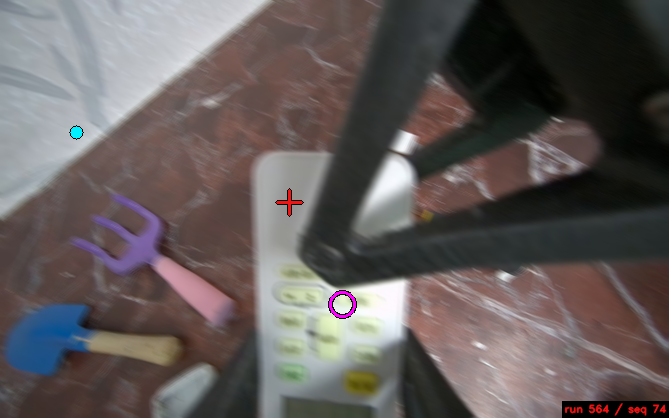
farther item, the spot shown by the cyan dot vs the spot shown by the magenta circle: spot shown by the cyan dot
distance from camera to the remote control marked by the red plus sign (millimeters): 79
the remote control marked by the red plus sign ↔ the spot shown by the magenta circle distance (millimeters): 38
